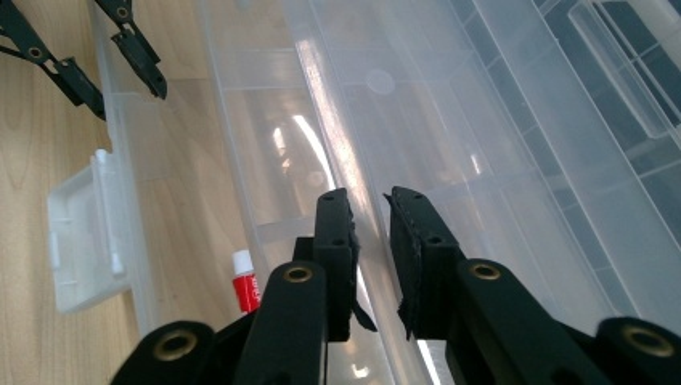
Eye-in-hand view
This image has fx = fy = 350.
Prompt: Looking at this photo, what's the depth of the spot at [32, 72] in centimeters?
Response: 26.8cm

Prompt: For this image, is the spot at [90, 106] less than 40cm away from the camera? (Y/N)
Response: Y

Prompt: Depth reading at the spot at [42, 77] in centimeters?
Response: 26.9cm

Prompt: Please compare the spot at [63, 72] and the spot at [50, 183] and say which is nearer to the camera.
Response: the spot at [63, 72]

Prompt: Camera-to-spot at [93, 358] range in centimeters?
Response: 21.2cm

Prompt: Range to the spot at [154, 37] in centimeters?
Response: 31.7cm

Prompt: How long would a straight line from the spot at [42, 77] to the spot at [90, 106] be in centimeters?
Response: 12.7cm

